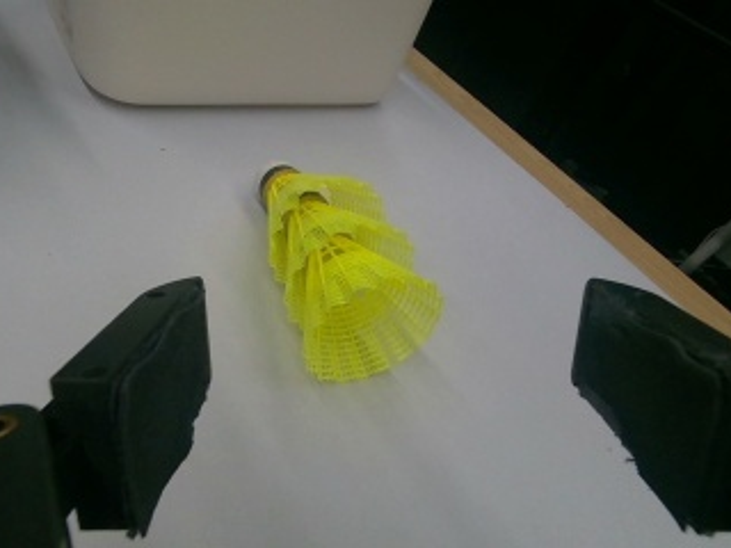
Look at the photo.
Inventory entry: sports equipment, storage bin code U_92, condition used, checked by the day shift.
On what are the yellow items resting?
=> A white, flat surface
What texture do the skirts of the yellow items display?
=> They display an open, net-like mesh.
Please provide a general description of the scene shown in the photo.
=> A stack of bright yellow shuttlecocks lies on its side on a white surface, between the two dark jaws of a gripper. A pale object with rounded lower corners stands behind it. The surface has a wood-coloured edge on the right, beyond which the background is very dark.
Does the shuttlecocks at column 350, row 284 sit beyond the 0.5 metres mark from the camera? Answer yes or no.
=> no
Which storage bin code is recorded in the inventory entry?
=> U_92
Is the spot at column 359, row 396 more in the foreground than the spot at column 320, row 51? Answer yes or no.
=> yes
